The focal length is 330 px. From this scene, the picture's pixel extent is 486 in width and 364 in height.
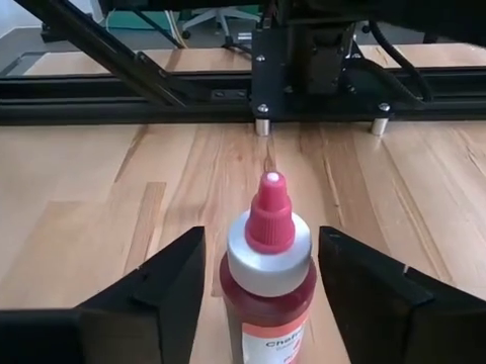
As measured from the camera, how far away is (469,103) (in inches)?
12.55

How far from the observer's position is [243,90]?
1.065 ft

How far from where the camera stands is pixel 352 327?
8.2cm

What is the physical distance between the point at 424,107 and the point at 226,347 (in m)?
0.28

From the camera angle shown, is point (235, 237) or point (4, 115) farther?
point (4, 115)

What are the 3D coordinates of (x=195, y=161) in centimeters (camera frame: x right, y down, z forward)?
(-4.1, -1.8, 28.8)

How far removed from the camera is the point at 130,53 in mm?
284

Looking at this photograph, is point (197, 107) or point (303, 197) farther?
point (197, 107)

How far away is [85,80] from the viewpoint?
36.7cm

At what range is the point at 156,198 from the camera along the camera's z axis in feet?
0.84

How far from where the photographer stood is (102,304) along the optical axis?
0.06 meters

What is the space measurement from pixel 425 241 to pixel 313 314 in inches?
3.74

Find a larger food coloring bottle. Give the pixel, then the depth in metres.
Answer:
[267, 288], 0.103 metres

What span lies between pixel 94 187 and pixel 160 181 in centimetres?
5.4

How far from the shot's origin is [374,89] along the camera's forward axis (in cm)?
31.0

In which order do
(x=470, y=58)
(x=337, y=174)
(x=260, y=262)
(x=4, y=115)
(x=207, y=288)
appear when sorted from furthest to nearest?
(x=470, y=58) > (x=4, y=115) > (x=337, y=174) > (x=207, y=288) > (x=260, y=262)

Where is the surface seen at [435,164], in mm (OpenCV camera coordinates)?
(161, -15, 278)

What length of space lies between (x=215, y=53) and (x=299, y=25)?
0.22m
